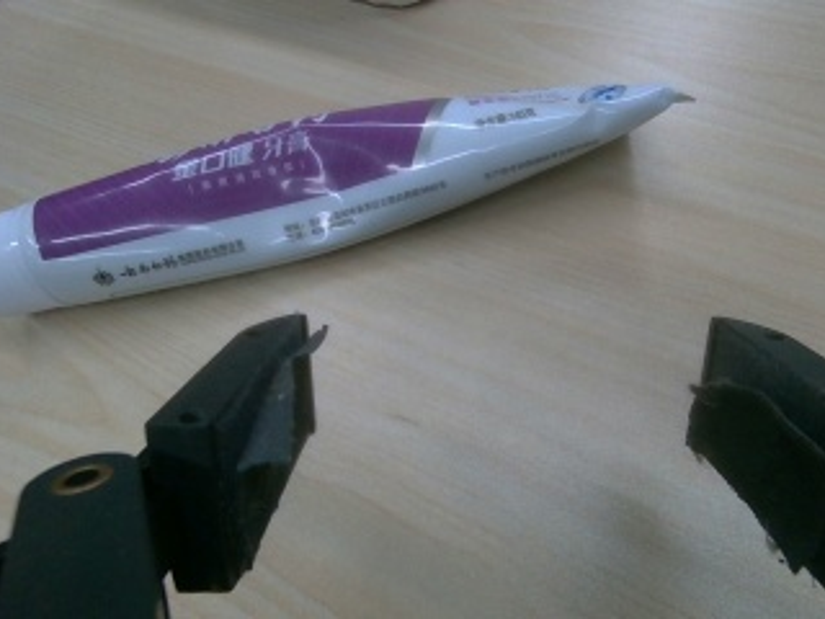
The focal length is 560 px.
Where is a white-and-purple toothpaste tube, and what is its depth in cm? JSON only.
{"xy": [308, 186], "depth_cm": 15.0}
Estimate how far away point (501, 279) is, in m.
0.158
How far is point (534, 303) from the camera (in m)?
0.153
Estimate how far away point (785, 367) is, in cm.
7.5
